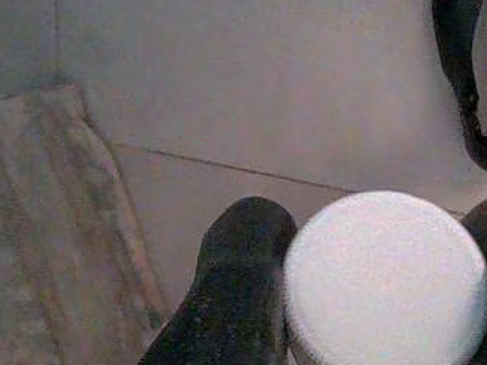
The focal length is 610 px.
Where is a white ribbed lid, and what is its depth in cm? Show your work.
Location: (384, 274)
Edges: (287, 297), (486, 297)
Apparent size = 486 − 287 = 199 px
Real size ≈ 2.6 cm
Distance from the camera = focal length × real size ÷ apparent size = 610 × 2.6 ÷ 199 = 8.0 cm
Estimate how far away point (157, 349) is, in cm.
6.7
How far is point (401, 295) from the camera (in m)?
0.08
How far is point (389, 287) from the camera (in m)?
0.08
